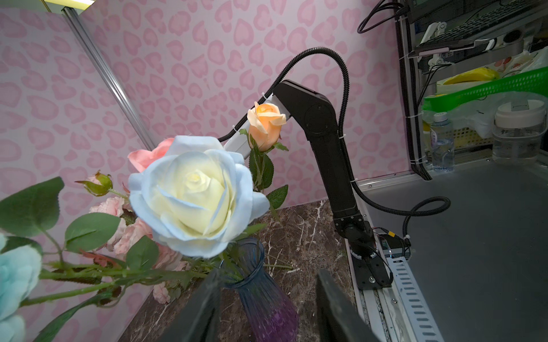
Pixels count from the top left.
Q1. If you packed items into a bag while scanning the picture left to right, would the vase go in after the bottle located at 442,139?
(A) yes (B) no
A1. B

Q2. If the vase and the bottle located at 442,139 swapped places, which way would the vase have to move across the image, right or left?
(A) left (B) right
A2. B

